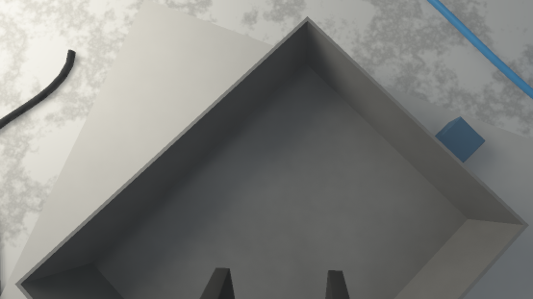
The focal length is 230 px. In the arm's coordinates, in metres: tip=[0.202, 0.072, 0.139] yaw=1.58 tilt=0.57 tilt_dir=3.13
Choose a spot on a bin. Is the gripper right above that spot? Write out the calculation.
Bin: at (279, 226)
Going straight down, the gripper lands at: (289, 241)
Error right in the picture ≈ -0.011 m
Error up in the picture ≈ 0.014 m
Picture right, in the arm's axes = (cos(yaw), sin(yaw)) = (cos(1.58), sin(1.58)) = (-0.009, 1.000)
Picture up, in the arm's axes = (-sin(yaw), cos(yaw)) = (-1.000, -0.009)
Move = error right × picture right + error up × picture up = -0.011 × (-0.009, 1.000) + 0.014 × (-1.000, -0.009) = (-0.014, -0.011) m
Goal = tip + move = (0.202, 0.072) + (-0.014, -0.011) = (0.188, 0.061) m
Distance to move = √((-0.014)² + (-0.011)²) = 0.018 m
Lined up (within 0.02 m)? 0.018 < 0.02, so yes
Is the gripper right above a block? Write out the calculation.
Block: at (460, 139)
Going straight down, the gripper lands at: (289, 241)
Error right in the picture ≈ 0.169 m
Error up in the picture ≈ 0.105 m
Picture right, in the arm's axes = (cos(yaw), sin(yaw)) = (cos(1.58), sin(1.58)) = (-0.009, 1.000)
Picture up, in the arm's axes = (-sin(yaw), cos(yaw)) = (-1.000, -0.009)
Move = error right × picture right + error up × picture up = 0.169 × (-0.009, 1.000) + 0.105 × (-1.000, -0.009) = (-0.107, 0.168) m
Goal = tip + move = (0.202, 0.072) + (-0.107, 0.168) = (0.095, 0.240) m
Distance to move = √((-0.107)² + 0.168²) = 0.199 m
Lined up (within 0.02 m)? 0.199 ≥ 0.02, so no
